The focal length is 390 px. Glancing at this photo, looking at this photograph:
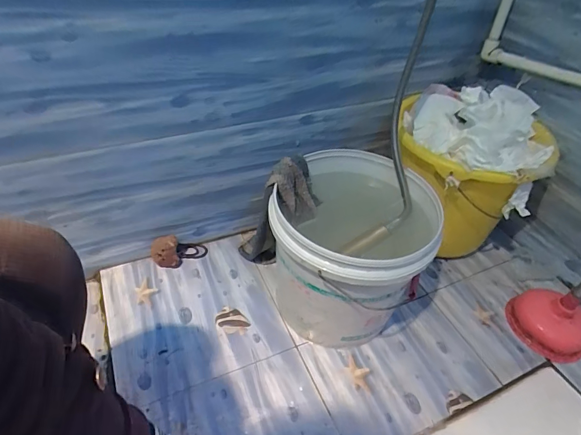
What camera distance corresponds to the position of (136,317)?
721mm

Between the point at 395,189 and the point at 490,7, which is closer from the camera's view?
the point at 395,189

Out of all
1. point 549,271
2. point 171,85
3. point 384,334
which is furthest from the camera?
point 549,271

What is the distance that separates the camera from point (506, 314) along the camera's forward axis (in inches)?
30.55

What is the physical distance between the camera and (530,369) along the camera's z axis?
0.700 metres

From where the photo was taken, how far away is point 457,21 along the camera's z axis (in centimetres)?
74.8

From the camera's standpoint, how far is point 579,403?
2.155 ft

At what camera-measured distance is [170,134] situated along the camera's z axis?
2.189 feet

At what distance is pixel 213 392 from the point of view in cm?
63.6

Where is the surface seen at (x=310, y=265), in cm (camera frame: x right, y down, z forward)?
(2.8, 6.7, 54.7)

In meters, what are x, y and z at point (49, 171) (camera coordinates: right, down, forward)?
(-0.387, -0.074, 0.623)

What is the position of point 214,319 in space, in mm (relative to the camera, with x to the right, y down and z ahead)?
(-143, 193, 729)

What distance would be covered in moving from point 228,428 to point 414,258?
0.381 m

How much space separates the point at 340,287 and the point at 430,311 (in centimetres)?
31.8

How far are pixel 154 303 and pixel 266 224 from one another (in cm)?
26.8

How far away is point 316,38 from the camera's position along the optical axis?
2.212 feet

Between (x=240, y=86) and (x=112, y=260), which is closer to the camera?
(x=240, y=86)

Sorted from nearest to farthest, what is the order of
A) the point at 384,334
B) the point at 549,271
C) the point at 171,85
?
the point at 171,85, the point at 384,334, the point at 549,271

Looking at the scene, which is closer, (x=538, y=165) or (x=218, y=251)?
(x=538, y=165)

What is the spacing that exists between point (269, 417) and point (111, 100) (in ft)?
1.814

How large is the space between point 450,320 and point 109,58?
75.4cm

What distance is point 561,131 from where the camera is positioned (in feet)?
2.512

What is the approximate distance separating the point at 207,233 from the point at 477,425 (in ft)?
2.002
